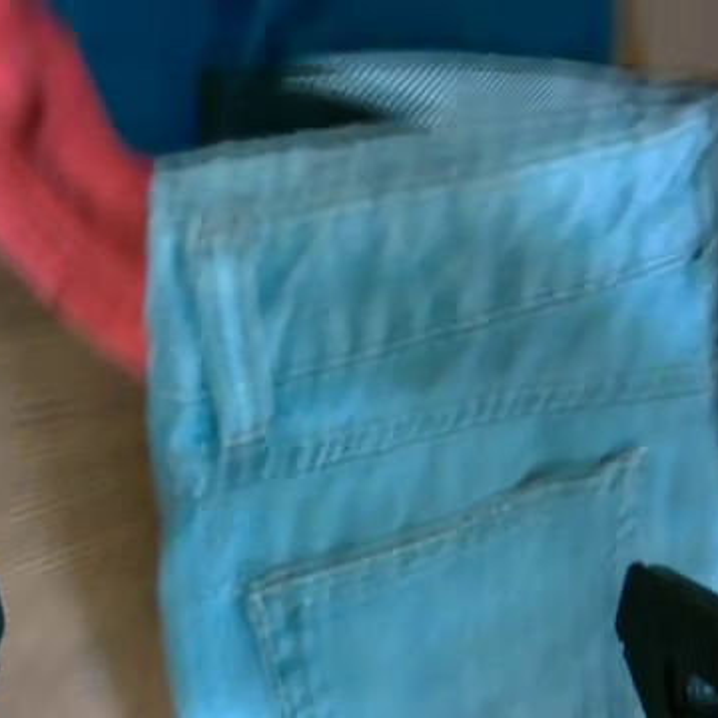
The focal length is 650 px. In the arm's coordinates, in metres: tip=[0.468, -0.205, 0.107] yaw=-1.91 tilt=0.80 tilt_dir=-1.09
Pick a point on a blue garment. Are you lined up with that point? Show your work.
Blue garment: pixel (463, 467)
Spot straight below the gripper: (103, 519)
Error right in the picture: about 0.092 m
Error up in the picture: about 0.016 m
Picture right, in the arm's axes = (cos(yaw), sin(yaw)) = (cos(-1.91), sin(-1.91)) = (-0.333, -0.943)
Picture up, in the arm's axes = (-sin(yaw), cos(yaw)) = (0.943, -0.333)
Move = error right * picture right + error up * picture up = 0.092 * (-0.333, -0.943) + 0.016 * (0.943, -0.333) = (-0.016, -0.092) m
Goal = tip + move = (0.468, -0.205) + (-0.016, -0.092) = (0.452, -0.297) m
Length of the move = sqrt((-0.016)^2 + (-0.092)^2) = 0.093 m
Lined up (within 0.02 m)? 0.093 >= 0.02, so no
